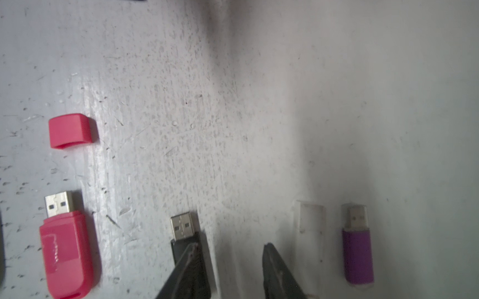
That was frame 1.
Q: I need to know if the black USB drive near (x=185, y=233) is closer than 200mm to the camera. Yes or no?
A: Yes
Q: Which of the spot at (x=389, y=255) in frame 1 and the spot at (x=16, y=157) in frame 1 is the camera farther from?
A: The spot at (x=389, y=255) in frame 1
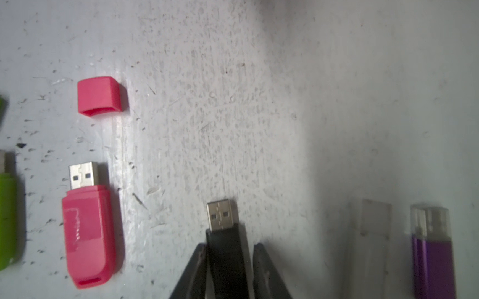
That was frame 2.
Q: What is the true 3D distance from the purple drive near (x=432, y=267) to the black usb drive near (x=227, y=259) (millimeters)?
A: 106mm
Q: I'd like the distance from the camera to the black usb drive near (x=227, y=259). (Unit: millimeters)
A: 92mm
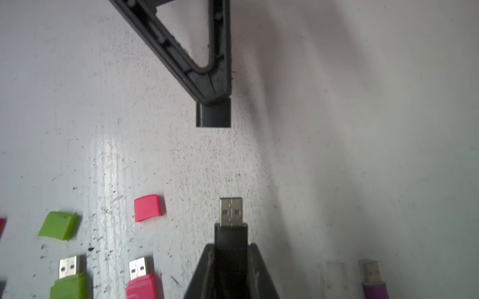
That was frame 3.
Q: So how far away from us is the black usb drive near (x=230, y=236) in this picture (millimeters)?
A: 92mm
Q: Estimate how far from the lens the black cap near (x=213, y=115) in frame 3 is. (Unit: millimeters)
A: 83mm
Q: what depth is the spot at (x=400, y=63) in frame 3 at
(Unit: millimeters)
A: 244mm
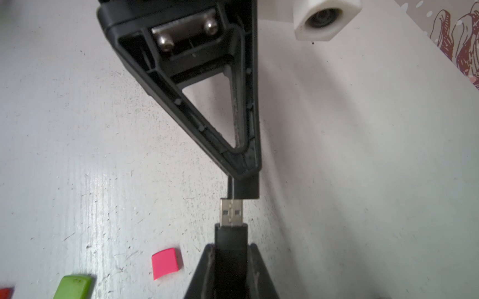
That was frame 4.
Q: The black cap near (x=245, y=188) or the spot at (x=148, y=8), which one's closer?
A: The spot at (x=148, y=8)
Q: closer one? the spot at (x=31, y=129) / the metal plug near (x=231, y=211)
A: The metal plug near (x=231, y=211)
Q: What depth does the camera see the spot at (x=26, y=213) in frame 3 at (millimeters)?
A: 137mm
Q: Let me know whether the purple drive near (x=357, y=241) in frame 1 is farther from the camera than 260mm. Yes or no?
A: No
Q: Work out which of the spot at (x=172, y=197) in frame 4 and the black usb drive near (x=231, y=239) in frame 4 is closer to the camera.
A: The black usb drive near (x=231, y=239) in frame 4
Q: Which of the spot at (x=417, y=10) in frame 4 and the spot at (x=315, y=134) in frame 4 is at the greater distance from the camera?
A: The spot at (x=417, y=10) in frame 4
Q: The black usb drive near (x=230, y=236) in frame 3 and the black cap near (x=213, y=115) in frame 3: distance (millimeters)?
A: 56mm
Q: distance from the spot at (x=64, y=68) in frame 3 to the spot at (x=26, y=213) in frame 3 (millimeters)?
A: 129mm
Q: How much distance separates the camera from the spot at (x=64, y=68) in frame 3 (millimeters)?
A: 177mm
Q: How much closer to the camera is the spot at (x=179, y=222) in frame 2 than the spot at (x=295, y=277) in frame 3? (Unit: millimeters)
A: 55mm
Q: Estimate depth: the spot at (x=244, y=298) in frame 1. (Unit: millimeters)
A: 119mm
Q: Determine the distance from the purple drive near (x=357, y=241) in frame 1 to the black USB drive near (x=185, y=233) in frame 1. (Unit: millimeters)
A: 113mm
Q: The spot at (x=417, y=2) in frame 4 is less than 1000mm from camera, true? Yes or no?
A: Yes
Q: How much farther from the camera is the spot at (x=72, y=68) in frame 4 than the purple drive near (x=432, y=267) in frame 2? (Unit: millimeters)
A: 106mm
